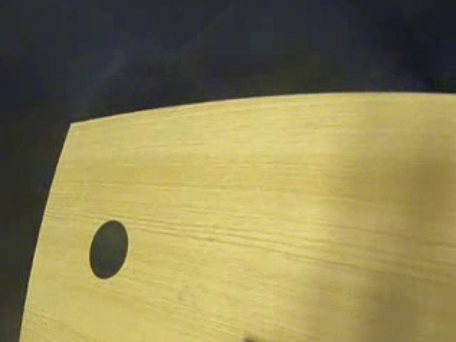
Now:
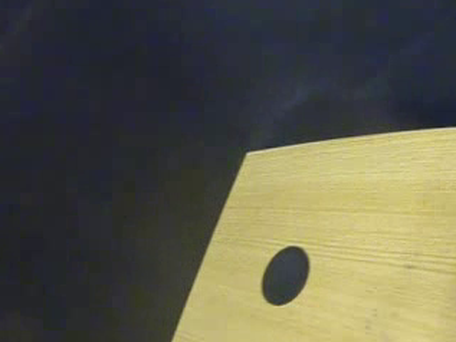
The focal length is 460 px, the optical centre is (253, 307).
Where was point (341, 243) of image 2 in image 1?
[152, 217]
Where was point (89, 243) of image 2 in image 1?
out of view
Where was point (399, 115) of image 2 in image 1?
[210, 74]
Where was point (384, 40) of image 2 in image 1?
[197, 6]
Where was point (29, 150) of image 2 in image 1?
out of view
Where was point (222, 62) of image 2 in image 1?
[40, 43]
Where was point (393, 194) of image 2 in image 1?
[198, 170]
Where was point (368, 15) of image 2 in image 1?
out of view
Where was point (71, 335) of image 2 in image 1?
out of view
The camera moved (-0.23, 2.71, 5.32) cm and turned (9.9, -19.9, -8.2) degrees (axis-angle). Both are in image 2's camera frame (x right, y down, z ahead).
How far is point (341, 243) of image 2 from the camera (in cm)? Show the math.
Match in image 1: (152, 217)
Lens distortion: too large to triangulate
Depth by eye ≈ 28.8 cm
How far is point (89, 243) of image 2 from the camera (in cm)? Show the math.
Match in image 1: out of view, so can't triangulate
Depth by eye ≈ 39.1 cm
